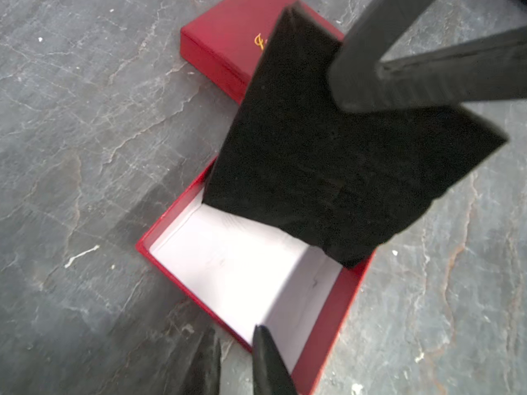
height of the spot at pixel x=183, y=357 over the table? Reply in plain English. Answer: Its height is 0 mm.
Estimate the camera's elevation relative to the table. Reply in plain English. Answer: It's 143 mm up.
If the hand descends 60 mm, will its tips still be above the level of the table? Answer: no
